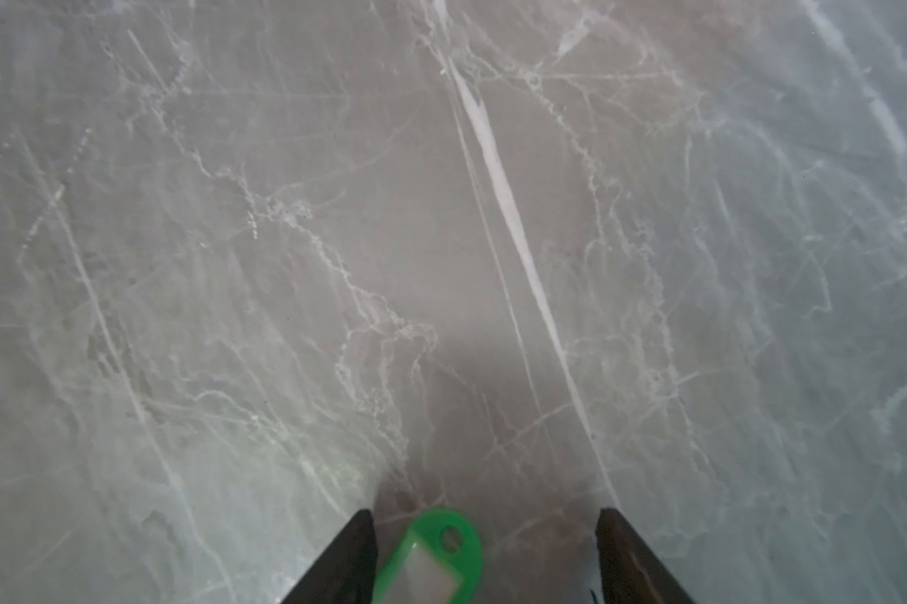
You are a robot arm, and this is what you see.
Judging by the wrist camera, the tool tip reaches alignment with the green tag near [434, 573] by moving down.
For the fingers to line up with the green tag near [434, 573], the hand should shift 1.3 centimeters to the left.
